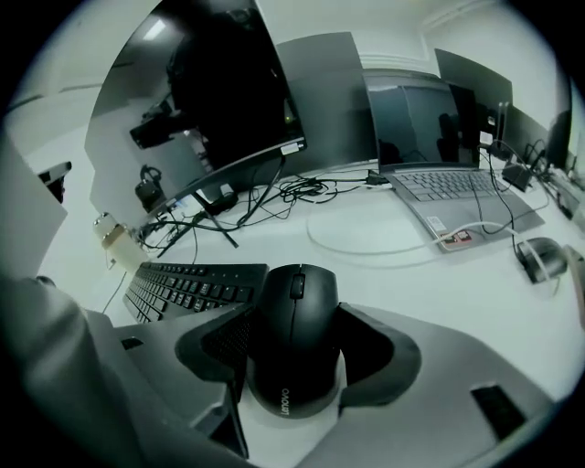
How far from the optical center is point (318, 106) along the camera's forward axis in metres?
0.664
